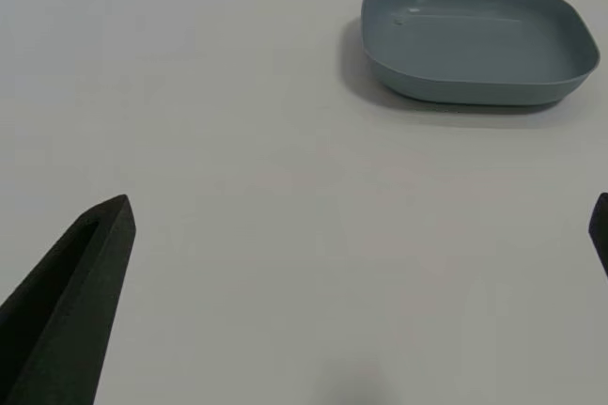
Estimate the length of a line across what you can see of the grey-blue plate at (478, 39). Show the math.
True span: about 14.0 cm
Edge pixels: (361, 38), (598, 50)
Apparent span = sqrt((598 - 361)^2 + (50 - 38)^2) = 237 px
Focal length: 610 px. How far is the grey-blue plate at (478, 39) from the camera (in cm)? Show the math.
Depth = focal length * true span / apparent span = 610 * 14.0 / 237 = 36.0 cm
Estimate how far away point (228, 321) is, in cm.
23.1
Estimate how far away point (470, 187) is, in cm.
28.9
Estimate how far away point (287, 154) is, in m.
0.31
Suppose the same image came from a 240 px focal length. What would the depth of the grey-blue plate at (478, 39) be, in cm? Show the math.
Depth = focal length * true span / apparent span = 240 * 14.0 / 237 = 14.2 cm
